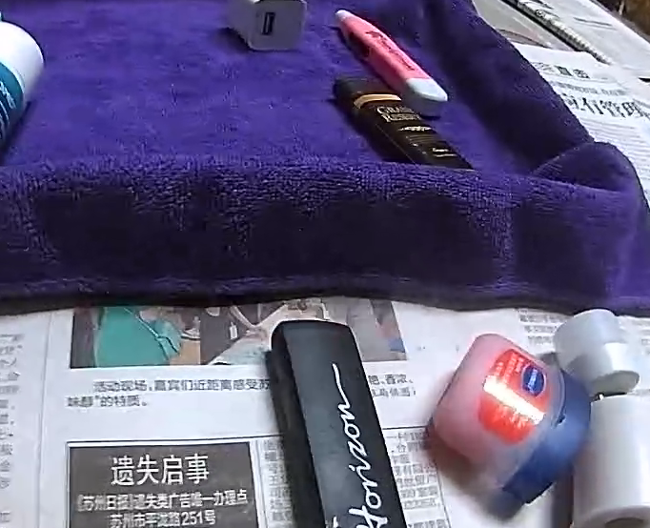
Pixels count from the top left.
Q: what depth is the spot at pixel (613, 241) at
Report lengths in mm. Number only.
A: 178
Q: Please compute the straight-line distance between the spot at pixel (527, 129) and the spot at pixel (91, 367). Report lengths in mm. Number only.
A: 186
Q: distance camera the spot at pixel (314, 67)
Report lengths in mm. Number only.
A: 248
